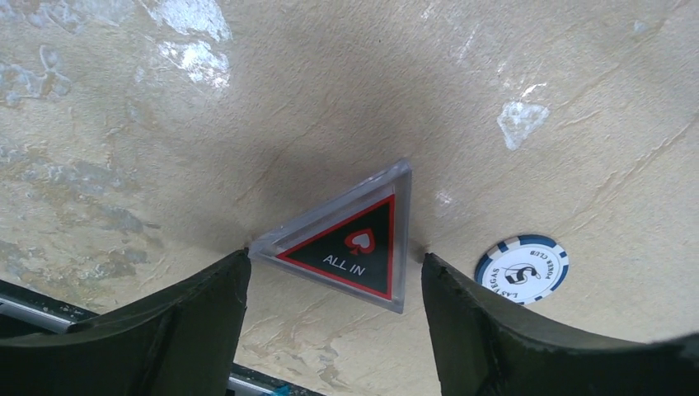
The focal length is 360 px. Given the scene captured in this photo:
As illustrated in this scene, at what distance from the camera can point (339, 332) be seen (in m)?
0.177

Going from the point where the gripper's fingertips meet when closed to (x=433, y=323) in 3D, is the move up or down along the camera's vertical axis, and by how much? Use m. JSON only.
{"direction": "down", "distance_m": 0.019}

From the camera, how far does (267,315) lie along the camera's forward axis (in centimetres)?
17.0

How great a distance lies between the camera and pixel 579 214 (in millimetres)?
142

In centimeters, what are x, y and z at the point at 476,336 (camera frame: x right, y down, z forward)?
(2.9, 3.2, 8.4)

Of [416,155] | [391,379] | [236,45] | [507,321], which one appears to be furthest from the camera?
[391,379]

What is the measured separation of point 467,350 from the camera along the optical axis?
0.090 meters

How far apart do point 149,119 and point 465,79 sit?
4.17 inches

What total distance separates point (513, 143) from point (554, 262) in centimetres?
6.2

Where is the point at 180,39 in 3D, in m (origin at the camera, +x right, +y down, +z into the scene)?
(-0.053, -0.049, 0.106)

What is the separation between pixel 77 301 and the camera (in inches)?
6.42

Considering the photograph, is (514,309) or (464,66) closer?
(514,309)

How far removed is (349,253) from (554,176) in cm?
8.5

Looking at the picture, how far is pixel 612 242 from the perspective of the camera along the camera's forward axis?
0.150 meters

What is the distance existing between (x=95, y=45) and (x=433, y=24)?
10.3cm

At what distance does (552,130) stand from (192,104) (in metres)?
0.124

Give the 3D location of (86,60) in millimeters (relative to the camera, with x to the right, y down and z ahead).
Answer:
(-84, -44, 109)

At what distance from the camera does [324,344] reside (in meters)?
0.182

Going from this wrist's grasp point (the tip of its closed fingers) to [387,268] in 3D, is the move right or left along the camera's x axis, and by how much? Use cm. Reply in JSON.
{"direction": "right", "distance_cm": 2.2}

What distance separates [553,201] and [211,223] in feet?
0.447

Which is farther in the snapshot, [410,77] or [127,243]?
[127,243]

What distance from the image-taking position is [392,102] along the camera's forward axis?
0.386ft

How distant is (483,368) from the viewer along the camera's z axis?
79 mm

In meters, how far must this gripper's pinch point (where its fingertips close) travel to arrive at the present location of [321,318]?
0.041

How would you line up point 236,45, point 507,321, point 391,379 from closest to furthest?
point 507,321, point 236,45, point 391,379

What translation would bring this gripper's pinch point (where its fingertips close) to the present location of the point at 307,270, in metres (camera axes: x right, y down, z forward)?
(-0.013, 0.005, 0.003)
